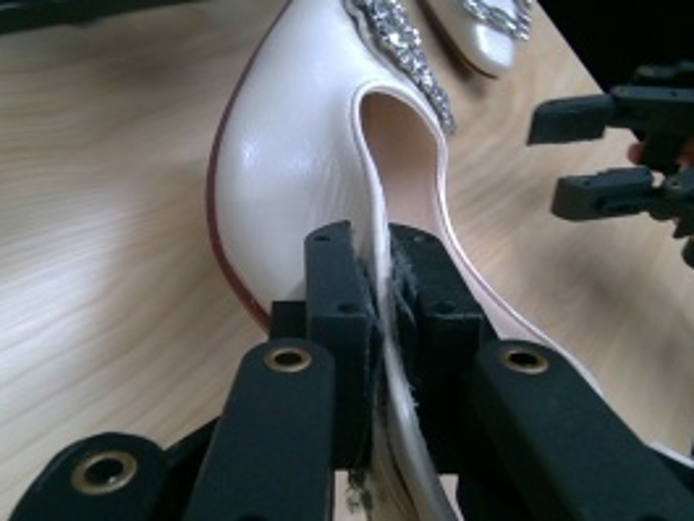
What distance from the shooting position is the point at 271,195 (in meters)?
0.13

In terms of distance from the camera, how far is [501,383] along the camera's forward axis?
69 mm

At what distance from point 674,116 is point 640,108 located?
0.63 inches

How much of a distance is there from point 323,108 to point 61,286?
103 mm

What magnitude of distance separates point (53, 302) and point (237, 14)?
0.17 metres

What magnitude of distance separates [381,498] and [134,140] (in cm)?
17.0

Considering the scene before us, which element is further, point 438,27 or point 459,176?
point 438,27

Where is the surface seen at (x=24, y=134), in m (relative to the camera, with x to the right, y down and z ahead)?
(-0.108, -0.042, 0.184)

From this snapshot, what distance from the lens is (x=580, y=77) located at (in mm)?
518

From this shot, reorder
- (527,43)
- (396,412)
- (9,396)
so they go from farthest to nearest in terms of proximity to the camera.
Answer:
(527,43), (9,396), (396,412)

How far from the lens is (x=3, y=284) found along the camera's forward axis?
161 mm

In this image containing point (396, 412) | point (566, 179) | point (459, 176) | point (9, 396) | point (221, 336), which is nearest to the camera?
point (396, 412)

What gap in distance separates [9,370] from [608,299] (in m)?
0.34

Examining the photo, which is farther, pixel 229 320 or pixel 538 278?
pixel 538 278

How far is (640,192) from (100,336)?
0.758ft

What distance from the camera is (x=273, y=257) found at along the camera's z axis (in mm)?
123

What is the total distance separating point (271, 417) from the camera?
0.06 m

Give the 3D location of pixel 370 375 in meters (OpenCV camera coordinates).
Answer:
(0.003, 0.017, 0.085)

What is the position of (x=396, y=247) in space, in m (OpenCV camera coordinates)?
(0.009, -0.002, 0.102)

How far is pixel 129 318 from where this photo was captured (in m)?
0.18

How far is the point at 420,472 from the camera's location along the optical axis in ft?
0.26

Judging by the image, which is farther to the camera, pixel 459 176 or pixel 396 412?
pixel 459 176

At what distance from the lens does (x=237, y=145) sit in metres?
0.14
